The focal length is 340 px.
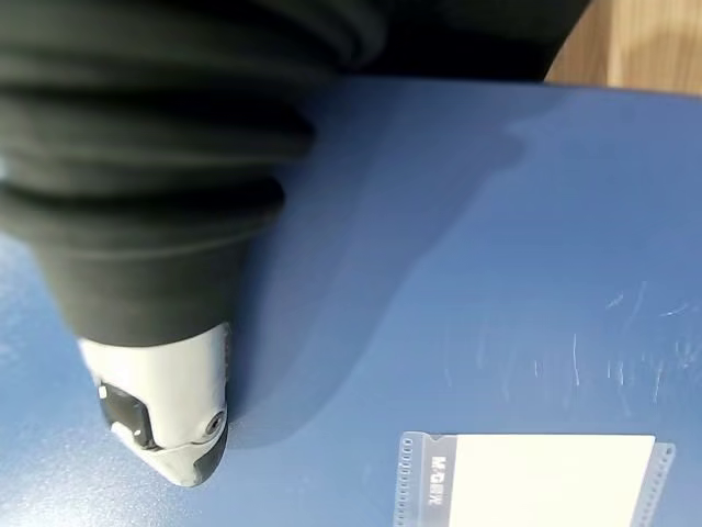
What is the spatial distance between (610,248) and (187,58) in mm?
99

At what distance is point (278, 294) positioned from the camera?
9.2 centimetres

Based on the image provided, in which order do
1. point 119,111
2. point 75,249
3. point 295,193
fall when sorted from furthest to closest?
point 75,249, point 295,193, point 119,111

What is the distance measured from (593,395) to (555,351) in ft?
0.060

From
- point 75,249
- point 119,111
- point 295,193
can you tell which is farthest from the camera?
point 75,249

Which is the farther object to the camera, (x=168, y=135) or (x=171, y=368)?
(x=171, y=368)

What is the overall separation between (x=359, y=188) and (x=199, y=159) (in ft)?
0.168

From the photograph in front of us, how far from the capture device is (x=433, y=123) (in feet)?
0.259

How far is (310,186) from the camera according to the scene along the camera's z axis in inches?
3.32

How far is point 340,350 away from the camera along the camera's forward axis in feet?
0.307

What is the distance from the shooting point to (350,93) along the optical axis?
0.252ft

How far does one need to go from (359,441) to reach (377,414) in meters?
0.010

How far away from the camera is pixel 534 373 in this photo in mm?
91

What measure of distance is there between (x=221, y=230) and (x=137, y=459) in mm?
82

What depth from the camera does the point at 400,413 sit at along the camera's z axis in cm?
9.5

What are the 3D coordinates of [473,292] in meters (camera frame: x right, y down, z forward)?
(0.035, 0.003, 0.088)

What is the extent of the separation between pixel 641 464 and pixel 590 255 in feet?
0.237

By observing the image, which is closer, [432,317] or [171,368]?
[432,317]

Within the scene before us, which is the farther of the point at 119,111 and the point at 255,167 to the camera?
the point at 255,167

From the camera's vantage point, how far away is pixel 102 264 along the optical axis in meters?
0.091

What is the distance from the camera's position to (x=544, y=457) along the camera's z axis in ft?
0.329

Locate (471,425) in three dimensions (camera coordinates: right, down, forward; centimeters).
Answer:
(3.7, 4.0, 9.6)

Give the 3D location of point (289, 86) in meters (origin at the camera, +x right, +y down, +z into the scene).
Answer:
(-0.012, -0.049, 0.088)
